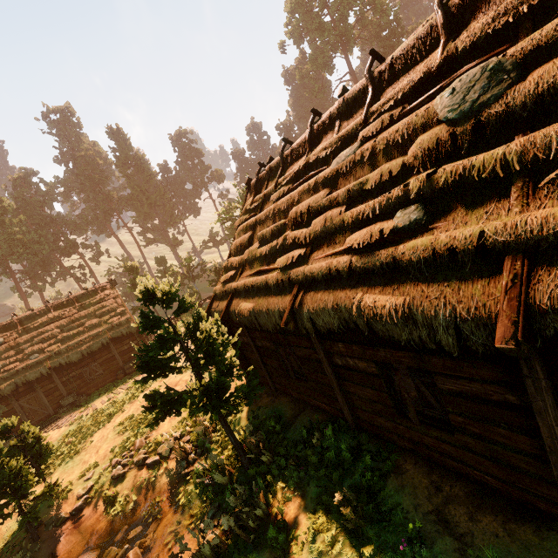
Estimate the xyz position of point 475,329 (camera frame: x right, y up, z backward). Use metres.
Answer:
(2.20, -0.56, -3.12)

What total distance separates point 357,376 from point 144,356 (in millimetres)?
5350

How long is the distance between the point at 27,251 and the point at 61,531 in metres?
42.3

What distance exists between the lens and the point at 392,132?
17.2 feet

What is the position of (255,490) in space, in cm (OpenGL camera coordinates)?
(-55, -488, -645)

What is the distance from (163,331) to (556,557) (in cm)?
821

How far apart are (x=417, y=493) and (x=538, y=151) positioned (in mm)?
5558

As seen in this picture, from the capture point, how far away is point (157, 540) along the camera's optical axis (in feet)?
26.9

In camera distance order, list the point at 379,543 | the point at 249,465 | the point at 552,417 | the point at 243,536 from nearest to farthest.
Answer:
1. the point at 552,417
2. the point at 379,543
3. the point at 243,536
4. the point at 249,465

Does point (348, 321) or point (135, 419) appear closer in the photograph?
point (348, 321)

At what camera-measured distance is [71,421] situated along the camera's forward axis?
56.2 ft

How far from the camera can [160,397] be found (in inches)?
294

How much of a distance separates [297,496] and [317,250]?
5712 millimetres

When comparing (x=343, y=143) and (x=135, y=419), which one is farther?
(x=135, y=419)

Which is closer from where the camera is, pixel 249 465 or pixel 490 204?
pixel 490 204

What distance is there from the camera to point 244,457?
26.8ft

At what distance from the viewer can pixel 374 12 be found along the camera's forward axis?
149 ft

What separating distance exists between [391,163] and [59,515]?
15308 mm

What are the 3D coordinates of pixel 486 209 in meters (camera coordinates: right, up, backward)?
(2.55, 0.85, -3.42)

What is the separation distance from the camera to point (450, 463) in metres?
4.96

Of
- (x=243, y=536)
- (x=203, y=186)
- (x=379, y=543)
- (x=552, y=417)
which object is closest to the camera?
(x=552, y=417)

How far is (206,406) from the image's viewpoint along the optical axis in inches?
260

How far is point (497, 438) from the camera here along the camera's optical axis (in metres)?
4.01
